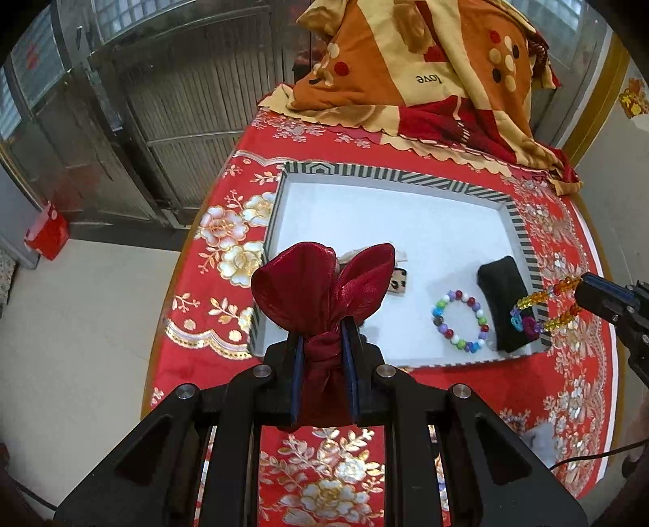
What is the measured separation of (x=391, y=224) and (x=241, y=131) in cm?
70.3

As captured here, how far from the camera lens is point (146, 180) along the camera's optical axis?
0.945 metres

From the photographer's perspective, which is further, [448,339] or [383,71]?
[383,71]

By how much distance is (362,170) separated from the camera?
0.294 meters

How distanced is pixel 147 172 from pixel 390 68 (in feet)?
3.567

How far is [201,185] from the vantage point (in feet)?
3.290

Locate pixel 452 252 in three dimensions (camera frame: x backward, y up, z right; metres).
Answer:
(-0.277, 0.015, 0.160)

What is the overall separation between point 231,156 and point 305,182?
125 millimetres

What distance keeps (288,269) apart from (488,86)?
57.6 cm

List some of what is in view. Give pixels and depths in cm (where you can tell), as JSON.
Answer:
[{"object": "white tray", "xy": [389, 226], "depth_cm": 29.1}, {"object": "multicoloured bead bracelet", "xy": [460, 320]}, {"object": "black pouch", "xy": [506, 304], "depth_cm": 22.0}, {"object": "dark red satin pouch", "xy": [320, 292], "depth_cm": 11.0}]

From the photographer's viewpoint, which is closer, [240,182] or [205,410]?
[205,410]

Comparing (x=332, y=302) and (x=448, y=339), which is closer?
(x=332, y=302)

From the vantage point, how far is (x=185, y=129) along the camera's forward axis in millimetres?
720

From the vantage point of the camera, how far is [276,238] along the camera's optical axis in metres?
0.271

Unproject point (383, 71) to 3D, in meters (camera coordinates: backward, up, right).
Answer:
(-0.364, 0.372, 0.120)

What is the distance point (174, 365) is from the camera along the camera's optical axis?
20.5 centimetres

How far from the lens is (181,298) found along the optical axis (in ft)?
0.763

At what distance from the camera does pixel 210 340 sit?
225 millimetres
